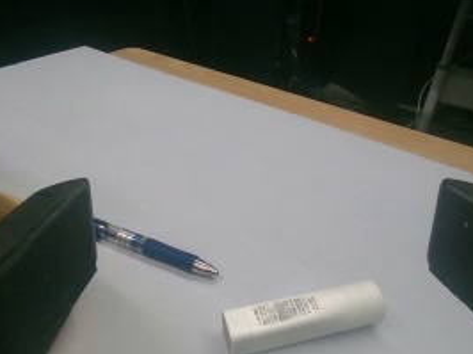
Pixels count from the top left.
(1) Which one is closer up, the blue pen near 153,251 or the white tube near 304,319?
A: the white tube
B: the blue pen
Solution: A
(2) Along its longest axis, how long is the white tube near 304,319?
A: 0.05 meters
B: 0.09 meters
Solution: B
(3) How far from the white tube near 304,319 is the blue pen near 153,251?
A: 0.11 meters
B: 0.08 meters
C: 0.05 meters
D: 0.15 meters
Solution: A
